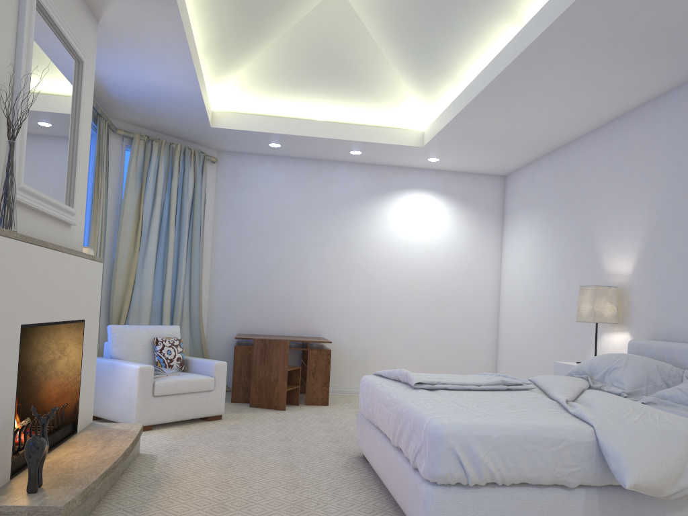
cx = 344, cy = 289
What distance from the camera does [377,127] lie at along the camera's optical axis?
18.5 ft

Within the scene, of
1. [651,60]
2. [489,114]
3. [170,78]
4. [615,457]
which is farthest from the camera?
[489,114]

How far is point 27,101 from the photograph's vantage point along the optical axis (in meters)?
2.44

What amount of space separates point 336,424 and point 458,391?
1849mm

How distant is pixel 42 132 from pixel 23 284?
2.56 ft

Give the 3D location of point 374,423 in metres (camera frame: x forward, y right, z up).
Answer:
(3.19, 0.16, -0.72)

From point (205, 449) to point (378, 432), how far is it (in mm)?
1202

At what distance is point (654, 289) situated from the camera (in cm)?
405

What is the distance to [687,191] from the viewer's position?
149 inches

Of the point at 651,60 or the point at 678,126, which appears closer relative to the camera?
the point at 651,60

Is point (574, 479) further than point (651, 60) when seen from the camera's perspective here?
No

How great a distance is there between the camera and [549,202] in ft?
18.4

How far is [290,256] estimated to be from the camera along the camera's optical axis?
20.7 ft

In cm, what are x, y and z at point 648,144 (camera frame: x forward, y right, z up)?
(420, 215, 103)

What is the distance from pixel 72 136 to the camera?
3.10 m

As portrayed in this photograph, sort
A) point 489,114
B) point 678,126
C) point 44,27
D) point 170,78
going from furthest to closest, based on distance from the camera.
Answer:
point 489,114 > point 170,78 > point 678,126 > point 44,27

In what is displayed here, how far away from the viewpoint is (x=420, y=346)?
21.3 ft

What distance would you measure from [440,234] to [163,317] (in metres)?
3.05

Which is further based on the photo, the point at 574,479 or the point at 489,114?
the point at 489,114

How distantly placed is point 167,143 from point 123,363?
7.98 ft

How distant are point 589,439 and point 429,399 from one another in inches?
28.3

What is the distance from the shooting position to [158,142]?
5.57 metres

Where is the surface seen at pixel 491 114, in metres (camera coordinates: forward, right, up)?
(4.68, 1.16, 1.38)
